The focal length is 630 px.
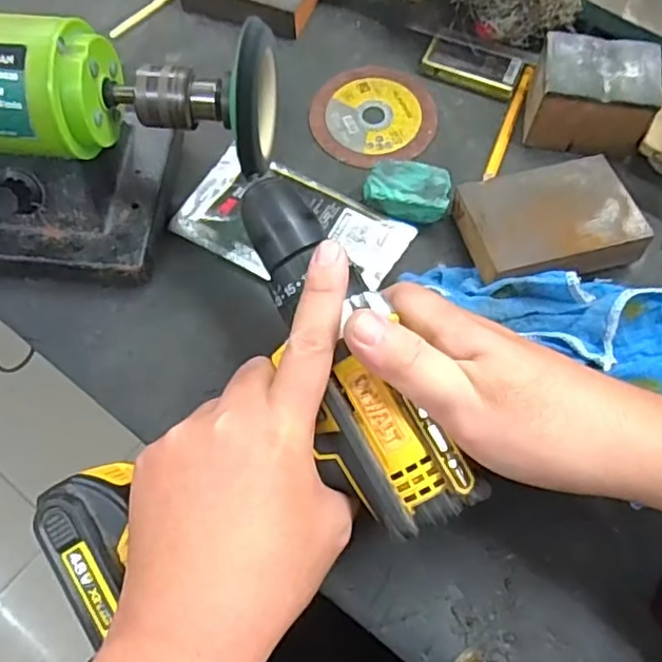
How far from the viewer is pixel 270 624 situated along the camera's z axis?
0.866 feet

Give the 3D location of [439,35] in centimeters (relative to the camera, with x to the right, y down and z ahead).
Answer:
(8.0, -22.0, 46.8)

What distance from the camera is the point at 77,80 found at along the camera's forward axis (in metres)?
0.320

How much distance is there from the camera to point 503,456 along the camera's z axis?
270 millimetres

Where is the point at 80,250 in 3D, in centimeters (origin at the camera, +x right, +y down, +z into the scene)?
(-15.4, -4.9, 38.6)

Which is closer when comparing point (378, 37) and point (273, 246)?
point (273, 246)

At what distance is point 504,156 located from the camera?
440mm

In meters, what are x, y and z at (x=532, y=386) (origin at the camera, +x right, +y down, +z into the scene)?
(0.086, 0.023, 0.267)

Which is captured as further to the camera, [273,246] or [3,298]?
[3,298]

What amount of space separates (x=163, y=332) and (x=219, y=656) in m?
0.203

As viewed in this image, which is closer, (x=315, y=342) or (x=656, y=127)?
(x=315, y=342)

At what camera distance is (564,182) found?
1.302 feet

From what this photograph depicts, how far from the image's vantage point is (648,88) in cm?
39.0

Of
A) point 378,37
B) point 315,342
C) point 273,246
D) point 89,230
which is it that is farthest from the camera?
point 378,37

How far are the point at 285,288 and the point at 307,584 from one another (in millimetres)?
138

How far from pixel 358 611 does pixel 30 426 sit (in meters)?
1.026

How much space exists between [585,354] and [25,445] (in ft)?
3.566

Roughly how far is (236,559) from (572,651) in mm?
187

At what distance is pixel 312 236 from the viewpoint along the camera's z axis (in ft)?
1.069

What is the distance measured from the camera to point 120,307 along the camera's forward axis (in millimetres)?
401

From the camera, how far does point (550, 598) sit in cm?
33.2

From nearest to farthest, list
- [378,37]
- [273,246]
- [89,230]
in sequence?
[273,246]
[89,230]
[378,37]

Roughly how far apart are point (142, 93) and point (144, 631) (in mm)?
260
